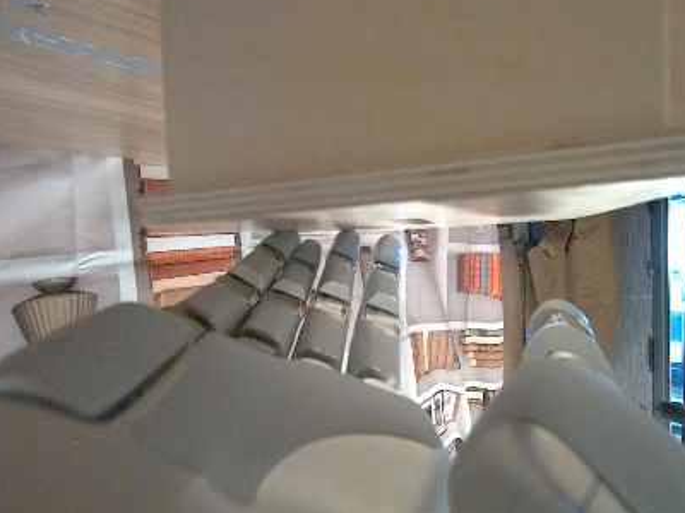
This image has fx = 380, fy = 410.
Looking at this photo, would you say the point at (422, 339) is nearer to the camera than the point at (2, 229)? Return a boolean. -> False
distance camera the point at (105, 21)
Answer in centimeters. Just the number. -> 21.8
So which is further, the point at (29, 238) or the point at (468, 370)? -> point at (468, 370)
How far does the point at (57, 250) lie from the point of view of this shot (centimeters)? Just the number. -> 44.9
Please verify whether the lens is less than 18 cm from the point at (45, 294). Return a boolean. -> False
